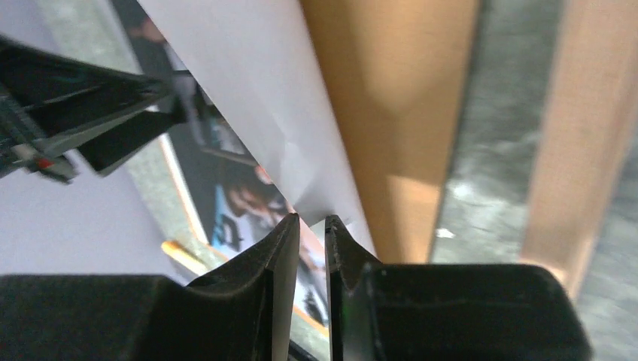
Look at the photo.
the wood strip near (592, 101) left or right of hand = right
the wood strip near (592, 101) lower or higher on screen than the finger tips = higher
